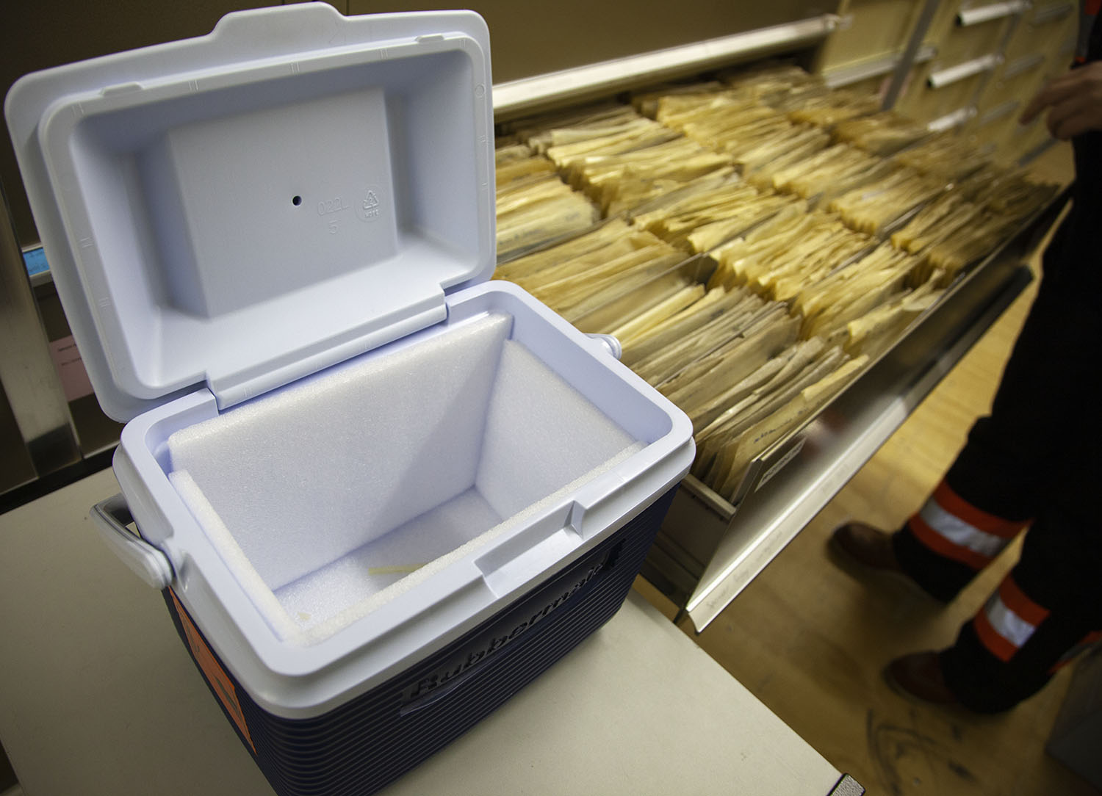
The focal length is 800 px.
The distance separating the point at (628, 319) and the white plastic lid interior @ (273, 204) is roughly 39.5 cm.
The orange sticker on cooler lies at roughly 51.3 cm from the camera.
From where the picture was taken, the white plastic lid interior is about 56.6 cm away.
Weighing the brown boot @ (872, 557) against the point at (628, 319) for camera distance, the nearer is the point at (628, 319).
The distance from the orange sticker on cooler @ (213, 670) to the brown boot @ (872, 557) is 113.1 cm.
The distance of the point at (884, 601) from the point at (314, 377) is about 109.5 cm.
Checking the point at (96, 314) against the point at (884, 601), the one with less depth is the point at (96, 314).
The point at (314, 377) is at a depth of 59.6 cm.
